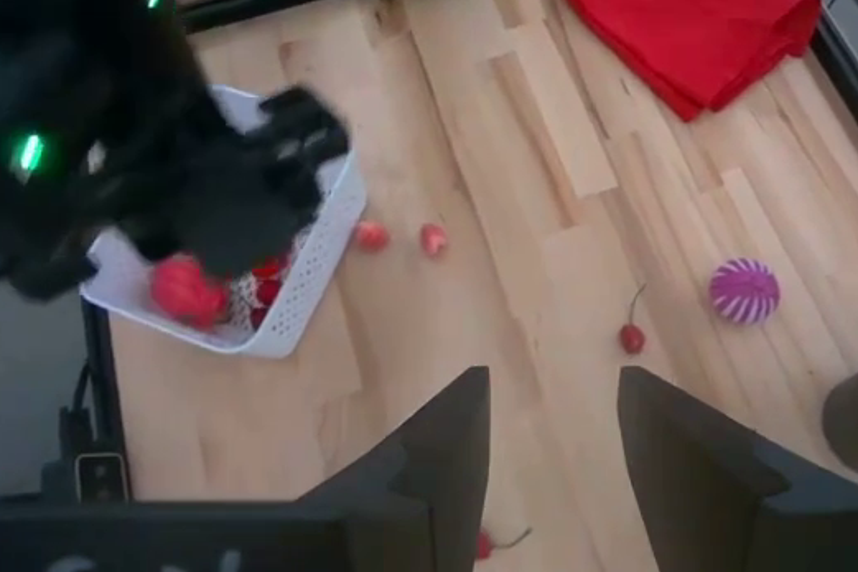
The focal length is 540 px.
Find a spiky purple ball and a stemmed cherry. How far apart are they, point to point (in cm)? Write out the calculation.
Spiky purple ball: at (745, 289), depth: about 43.2 cm
Stemmed cherry: at (629, 337), depth: about 45.1 cm
Gap in the image plane: about 9.8 cm
Depth gap = 45.1 - 43.2 = 1.9 cm
Total distance = sqrt(gap in the image plane^2 + depth gap^2) = sqrt(9.8^2 + 1.9^2) = 10.0 cm
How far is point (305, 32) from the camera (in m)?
0.554
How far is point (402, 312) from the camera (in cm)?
46.6
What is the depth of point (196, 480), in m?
0.424
